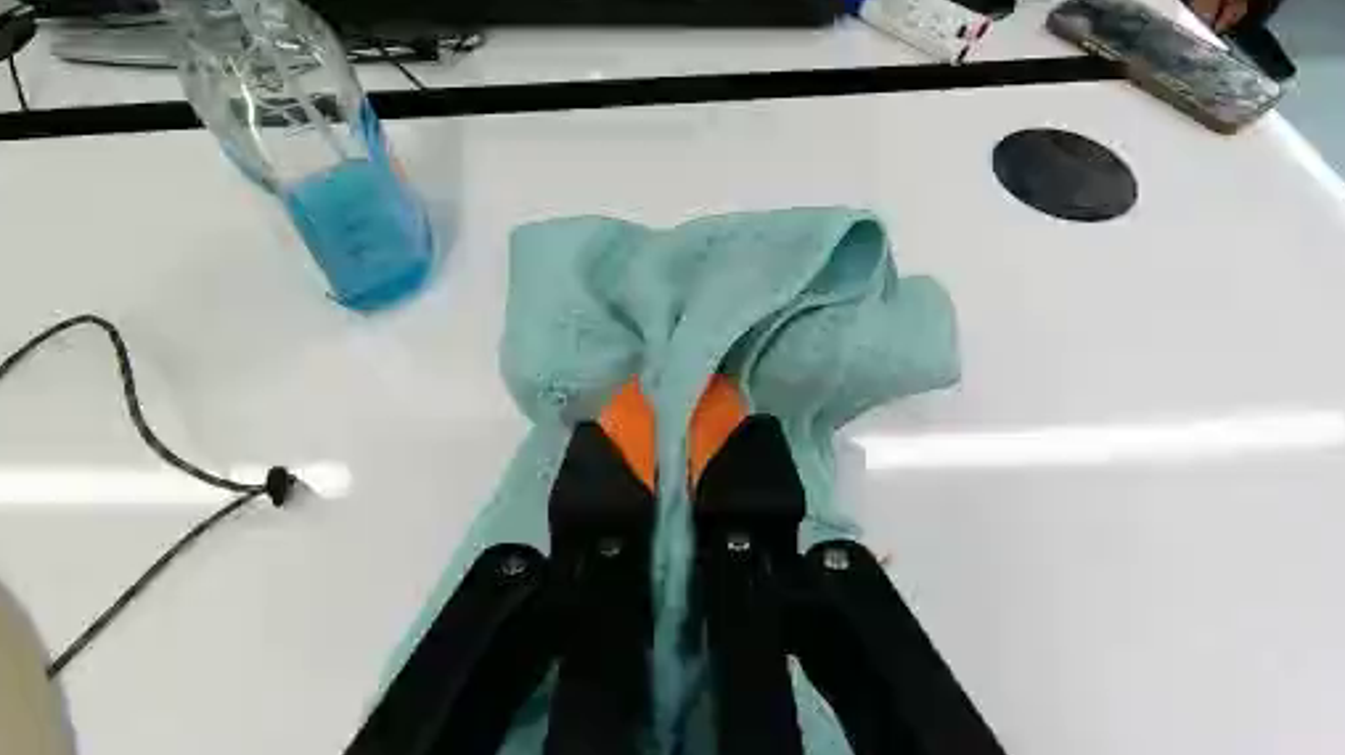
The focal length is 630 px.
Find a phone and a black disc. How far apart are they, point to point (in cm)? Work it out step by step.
Phone: pixel (1187, 70), depth ≈ 46.8 cm
Black disc: pixel (1057, 173), depth ≈ 41.9 cm
Gap across the image ≈ 15.7 cm
Depth gap = 46.8 - 41.9 = 4.9 cm
Total distance = √(gap across the image² + depth gap²) = √(15.7² + 4.9²) = 16.4 cm
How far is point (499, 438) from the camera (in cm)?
30.9
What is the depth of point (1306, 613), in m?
0.26
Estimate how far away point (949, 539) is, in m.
0.28
